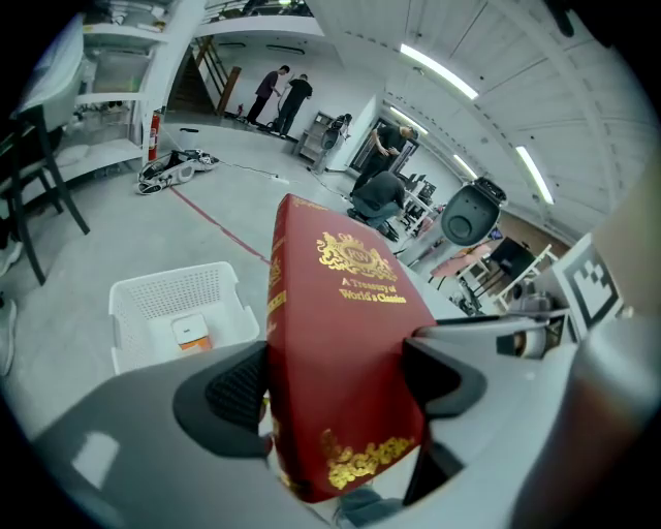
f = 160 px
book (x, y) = [346, 341]
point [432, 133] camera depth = 323.6 cm
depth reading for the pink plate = not in frame
